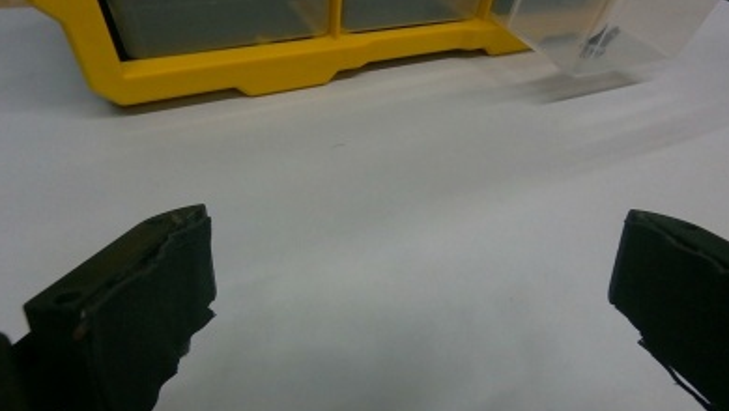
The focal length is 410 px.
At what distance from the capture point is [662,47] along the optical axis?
27.9 centimetres

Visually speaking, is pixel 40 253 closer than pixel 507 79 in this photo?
Yes

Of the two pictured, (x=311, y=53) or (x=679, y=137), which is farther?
(x=679, y=137)

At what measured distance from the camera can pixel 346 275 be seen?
0.163 m

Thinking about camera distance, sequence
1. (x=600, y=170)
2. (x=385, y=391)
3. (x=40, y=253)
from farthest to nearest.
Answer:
1. (x=600, y=170)
2. (x=40, y=253)
3. (x=385, y=391)

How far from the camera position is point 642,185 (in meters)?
0.222

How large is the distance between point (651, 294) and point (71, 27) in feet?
0.773

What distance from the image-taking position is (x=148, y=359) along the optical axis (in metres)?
0.067

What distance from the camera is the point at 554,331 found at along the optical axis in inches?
6.04

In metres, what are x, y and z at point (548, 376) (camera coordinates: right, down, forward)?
(0.065, 0.061, 0.141)

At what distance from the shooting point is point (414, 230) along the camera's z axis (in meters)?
0.183

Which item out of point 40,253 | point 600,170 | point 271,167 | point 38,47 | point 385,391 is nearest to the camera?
point 385,391

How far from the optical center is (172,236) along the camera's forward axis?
0.247 feet

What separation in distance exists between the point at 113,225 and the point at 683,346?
189 mm

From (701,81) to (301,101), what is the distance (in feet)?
1.079

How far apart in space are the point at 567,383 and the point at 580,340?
2.0 cm

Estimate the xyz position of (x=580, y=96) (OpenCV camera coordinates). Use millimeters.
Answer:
(156, -79, 288)

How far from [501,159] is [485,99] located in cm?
6.4

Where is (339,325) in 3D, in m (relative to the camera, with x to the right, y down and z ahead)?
(-0.009, 0.044, 0.147)

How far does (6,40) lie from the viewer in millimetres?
260

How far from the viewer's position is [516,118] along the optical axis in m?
0.258

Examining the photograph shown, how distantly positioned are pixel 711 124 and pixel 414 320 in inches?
10.91
